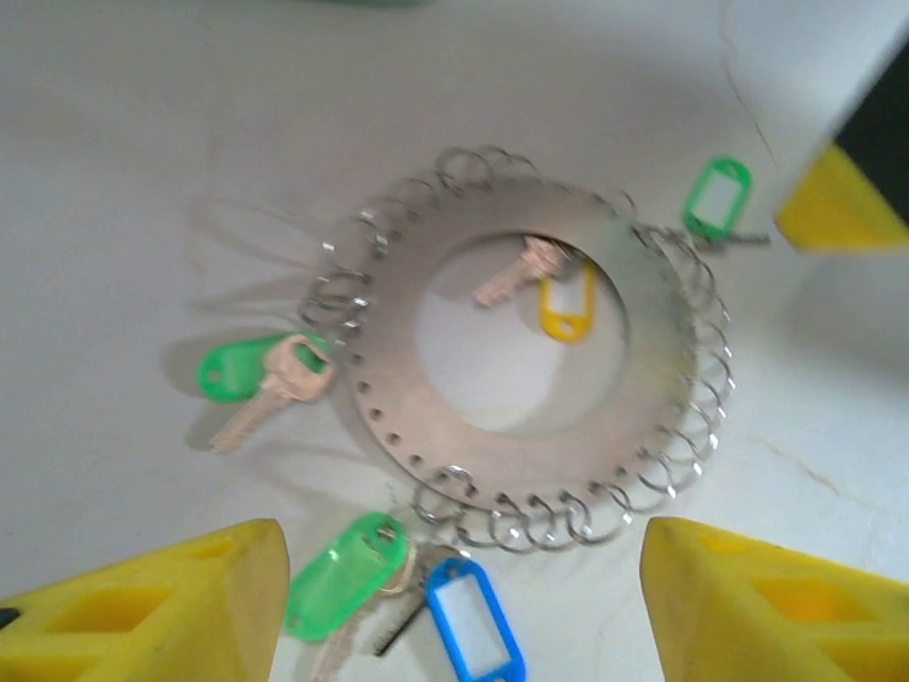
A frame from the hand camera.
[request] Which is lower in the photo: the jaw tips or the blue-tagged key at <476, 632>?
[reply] the blue-tagged key at <476, 632>
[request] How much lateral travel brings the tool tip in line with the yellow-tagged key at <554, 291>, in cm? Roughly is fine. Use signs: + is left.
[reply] -4
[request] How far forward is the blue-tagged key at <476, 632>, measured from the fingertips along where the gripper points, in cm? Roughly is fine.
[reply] 6
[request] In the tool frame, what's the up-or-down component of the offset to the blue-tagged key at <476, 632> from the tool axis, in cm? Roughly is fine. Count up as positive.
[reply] -10
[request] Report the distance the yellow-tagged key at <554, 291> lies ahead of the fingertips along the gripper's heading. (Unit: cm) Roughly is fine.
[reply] 15
